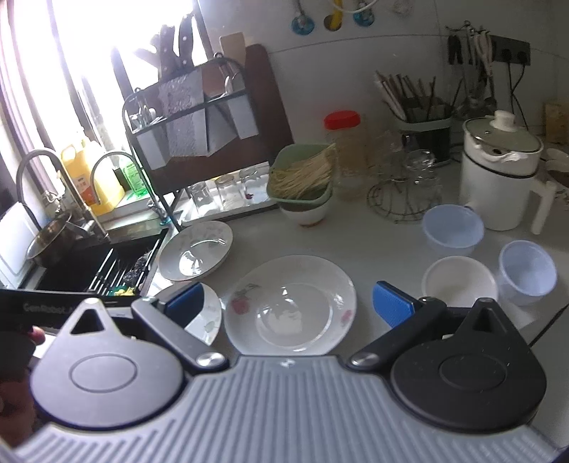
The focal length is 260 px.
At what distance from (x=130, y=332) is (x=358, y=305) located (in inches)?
14.15

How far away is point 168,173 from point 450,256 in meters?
0.635

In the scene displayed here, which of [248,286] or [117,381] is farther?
[248,286]

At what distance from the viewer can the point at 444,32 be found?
49.0 centimetres

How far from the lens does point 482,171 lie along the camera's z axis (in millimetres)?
368

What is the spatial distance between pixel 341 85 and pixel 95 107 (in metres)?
0.857

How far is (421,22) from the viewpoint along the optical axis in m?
0.485

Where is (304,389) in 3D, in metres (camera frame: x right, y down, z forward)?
(0.003, 0.035, 0.046)

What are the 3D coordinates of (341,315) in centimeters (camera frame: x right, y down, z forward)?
(7.7, 13.9, 35.8)

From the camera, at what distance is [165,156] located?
1.789ft

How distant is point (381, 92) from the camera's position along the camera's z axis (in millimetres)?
539

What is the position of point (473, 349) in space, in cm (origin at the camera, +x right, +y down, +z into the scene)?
(4.8, 3.4, 5.0)

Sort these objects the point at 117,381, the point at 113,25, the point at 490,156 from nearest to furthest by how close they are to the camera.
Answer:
1. the point at 117,381
2. the point at 490,156
3. the point at 113,25

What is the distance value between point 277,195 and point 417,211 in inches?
11.56

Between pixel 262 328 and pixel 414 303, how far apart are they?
1.108ft

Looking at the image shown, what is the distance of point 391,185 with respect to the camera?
59.8cm

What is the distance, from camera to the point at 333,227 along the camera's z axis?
537 mm

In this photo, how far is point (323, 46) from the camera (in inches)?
21.44

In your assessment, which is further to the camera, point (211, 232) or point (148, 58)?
point (211, 232)

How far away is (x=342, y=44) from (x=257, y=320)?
634 millimetres

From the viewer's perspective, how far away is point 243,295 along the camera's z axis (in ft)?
1.367

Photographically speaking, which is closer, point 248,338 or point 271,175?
point 248,338

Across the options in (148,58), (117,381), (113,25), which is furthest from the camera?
(113,25)
